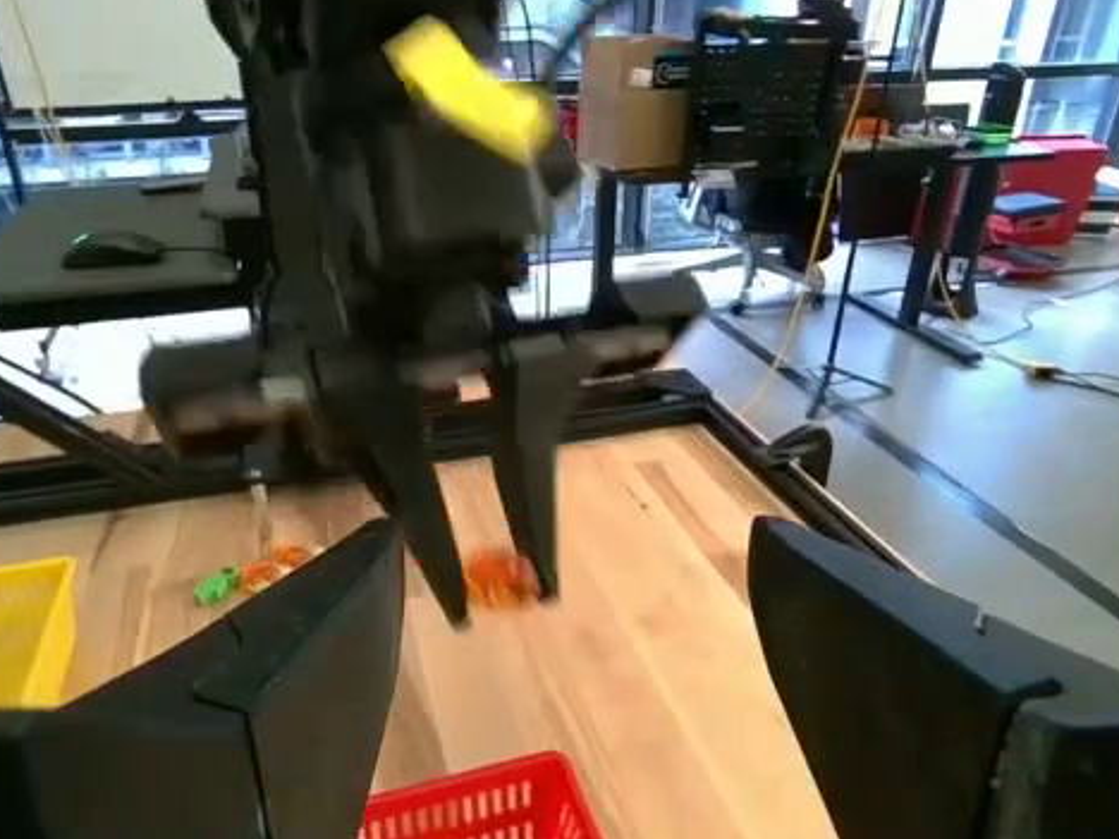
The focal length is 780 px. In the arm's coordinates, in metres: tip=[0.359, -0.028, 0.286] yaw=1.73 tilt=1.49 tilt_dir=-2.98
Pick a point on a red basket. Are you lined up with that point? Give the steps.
Red basket: pixel (512, 801)
Spot straight below the gripper: below the image
Offset right in the image ≈ -0.014 m
Offset up in the image ≈ 0.157 m
Image right, in the arm's axes = (cos(yaw), sin(yaw)) = (cos(1.73), sin(1.73)) = (-0.159, 0.987)
Image up, in the arm's axes = (-sin(yaw), cos(yaw)) = (-0.987, -0.159)
Move = offset right × image right + offset up × image up = -0.014 × (-0.159, 0.987) + 0.157 × (-0.987, -0.159) = (-0.153, -0.039) m
New position = tip + move = (0.359, -0.028) + (-0.153, -0.039) = (0.206, -0.067) m
Length of the move = √((-0.153)² + (-0.039)²) = 0.158 m
Lined up (within 0.02 m)? 0.158 ≥ 0.02, so no
